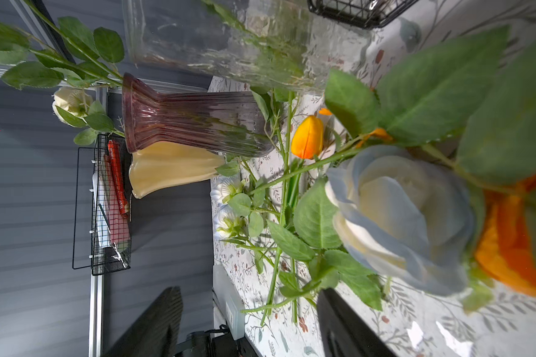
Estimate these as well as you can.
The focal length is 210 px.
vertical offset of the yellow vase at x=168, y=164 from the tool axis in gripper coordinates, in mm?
The up/down move of the end effector in its own frame that lines it up with the yellow vase at x=168, y=164 is 78 mm down.
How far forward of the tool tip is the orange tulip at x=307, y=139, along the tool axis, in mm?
It's 164 mm.
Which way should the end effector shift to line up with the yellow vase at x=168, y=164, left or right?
I'd say left.
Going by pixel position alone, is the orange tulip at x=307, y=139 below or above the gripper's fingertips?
In the image, the orange tulip at x=307, y=139 is above the gripper's fingertips.
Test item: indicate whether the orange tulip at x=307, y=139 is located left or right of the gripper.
Right, judging by the image.
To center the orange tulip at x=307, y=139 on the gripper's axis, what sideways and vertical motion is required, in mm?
It's 61 mm to the right and 23 mm up in the gripper's frame.
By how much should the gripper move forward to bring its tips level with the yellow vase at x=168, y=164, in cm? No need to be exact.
34 cm ahead.
